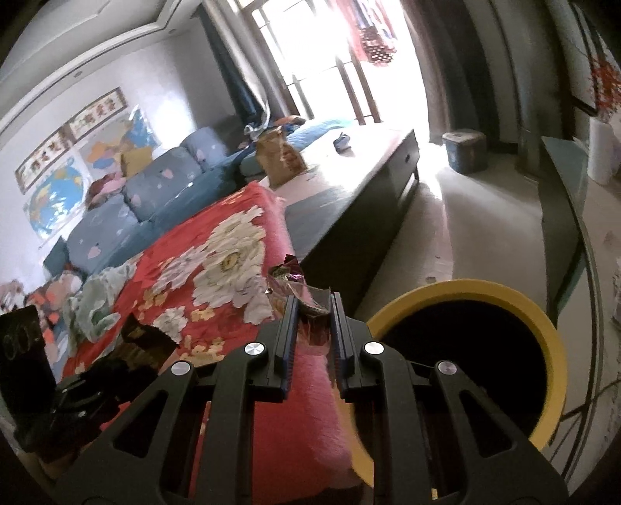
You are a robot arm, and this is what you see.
The estimated depth of the surface at (202,54) from the camera is 2.30 m.
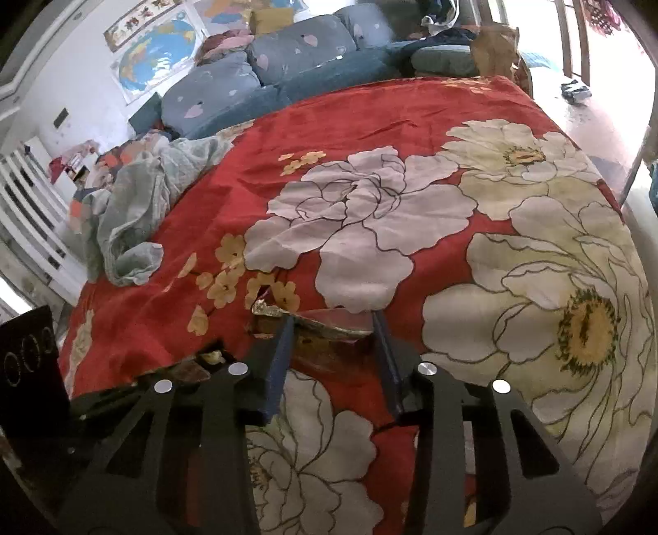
The estimated depth of the surface at (428,202) from the camera is 0.15 m.
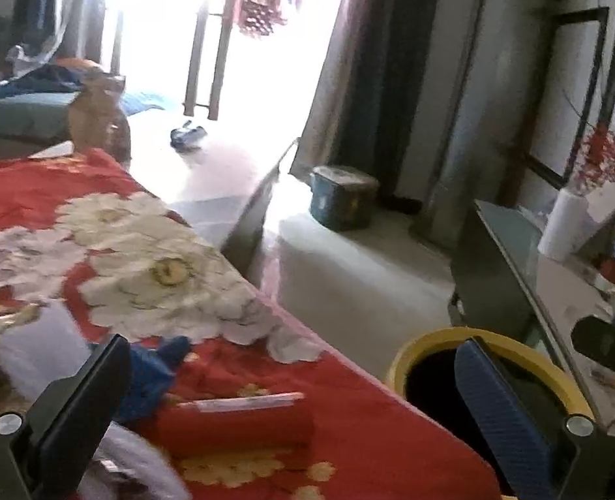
The estimated depth of the surface at (608,106) from the camera is 1.06 m.
